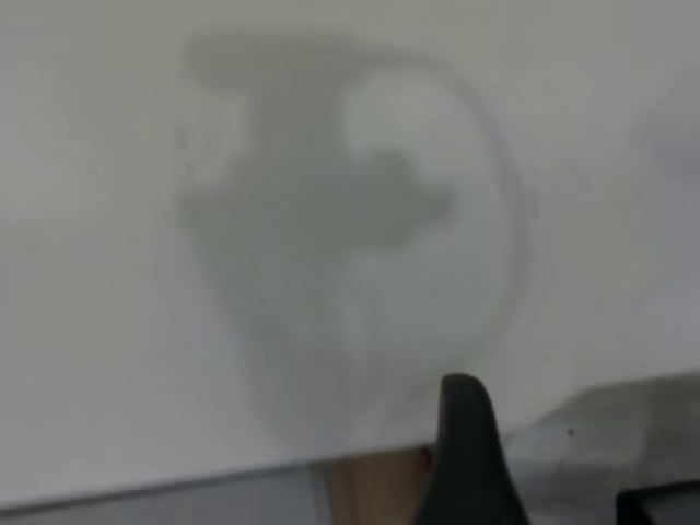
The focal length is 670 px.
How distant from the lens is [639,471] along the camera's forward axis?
0.465 meters

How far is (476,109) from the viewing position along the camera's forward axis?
397 millimetres

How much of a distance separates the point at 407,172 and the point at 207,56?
13.4 centimetres

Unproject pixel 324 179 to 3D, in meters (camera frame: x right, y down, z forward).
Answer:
(-0.020, -0.055, 0.406)

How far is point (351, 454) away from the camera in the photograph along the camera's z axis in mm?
455

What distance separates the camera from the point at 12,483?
1.491 feet

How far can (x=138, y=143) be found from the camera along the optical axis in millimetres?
397

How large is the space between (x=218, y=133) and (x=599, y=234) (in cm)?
24.1

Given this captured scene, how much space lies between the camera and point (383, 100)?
15.53 inches

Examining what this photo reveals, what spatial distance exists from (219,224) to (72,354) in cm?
12.8

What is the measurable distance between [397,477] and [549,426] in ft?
0.355

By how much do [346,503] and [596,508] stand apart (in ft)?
0.572

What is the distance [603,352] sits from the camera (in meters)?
0.440

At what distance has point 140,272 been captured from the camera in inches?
16.44

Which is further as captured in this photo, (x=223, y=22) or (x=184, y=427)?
(x=184, y=427)

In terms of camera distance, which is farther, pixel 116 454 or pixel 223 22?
pixel 116 454

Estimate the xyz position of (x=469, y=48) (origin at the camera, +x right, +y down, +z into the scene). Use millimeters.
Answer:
(65, -128, 388)

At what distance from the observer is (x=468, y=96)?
39.5 centimetres

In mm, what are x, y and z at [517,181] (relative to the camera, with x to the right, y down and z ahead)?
(98, -55, 409)
